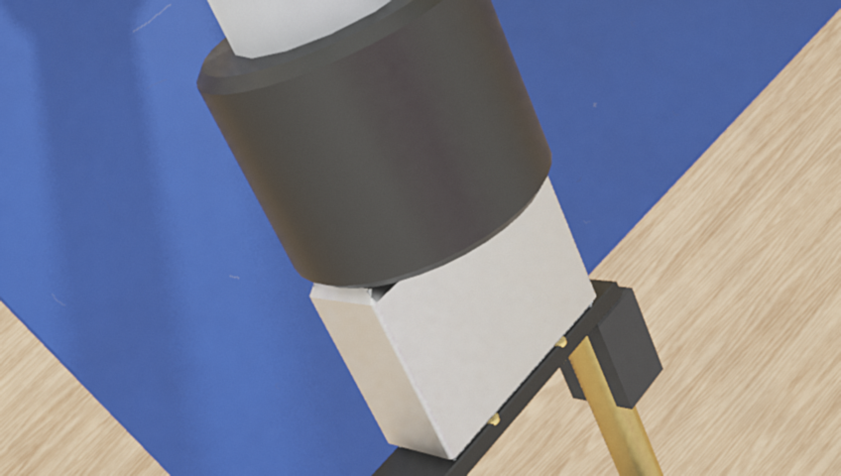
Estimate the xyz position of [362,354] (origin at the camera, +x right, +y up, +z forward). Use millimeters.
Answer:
(-15, -30, 288)

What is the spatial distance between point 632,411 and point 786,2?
1.060ft

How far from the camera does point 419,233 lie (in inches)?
10.19

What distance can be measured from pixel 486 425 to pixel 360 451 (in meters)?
0.251

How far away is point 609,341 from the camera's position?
1.107ft

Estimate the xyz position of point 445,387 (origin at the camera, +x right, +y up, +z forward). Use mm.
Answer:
(7, -39, 288)

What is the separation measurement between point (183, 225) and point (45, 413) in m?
0.745

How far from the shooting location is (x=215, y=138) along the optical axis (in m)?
0.576

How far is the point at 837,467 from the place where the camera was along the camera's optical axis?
1.208m

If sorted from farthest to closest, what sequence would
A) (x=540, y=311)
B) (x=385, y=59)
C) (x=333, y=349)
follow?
(x=333, y=349)
(x=540, y=311)
(x=385, y=59)

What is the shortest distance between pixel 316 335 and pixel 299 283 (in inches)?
1.11

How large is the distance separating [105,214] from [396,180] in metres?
0.351

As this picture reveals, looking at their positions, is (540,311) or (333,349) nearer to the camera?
(540,311)

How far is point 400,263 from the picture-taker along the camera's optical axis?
10.33 inches

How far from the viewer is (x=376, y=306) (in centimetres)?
27.0

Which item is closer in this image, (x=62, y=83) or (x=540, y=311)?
(x=540, y=311)

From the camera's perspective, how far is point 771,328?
1239 millimetres

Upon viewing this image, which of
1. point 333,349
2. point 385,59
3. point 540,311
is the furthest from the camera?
point 333,349

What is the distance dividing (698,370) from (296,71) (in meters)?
1.059

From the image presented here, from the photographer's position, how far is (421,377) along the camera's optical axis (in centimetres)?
28.2

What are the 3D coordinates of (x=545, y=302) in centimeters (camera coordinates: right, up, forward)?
(3.5, -1.8, 31.4)

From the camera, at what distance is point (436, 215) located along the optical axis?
0.846 feet

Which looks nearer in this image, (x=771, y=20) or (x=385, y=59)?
(x=385, y=59)
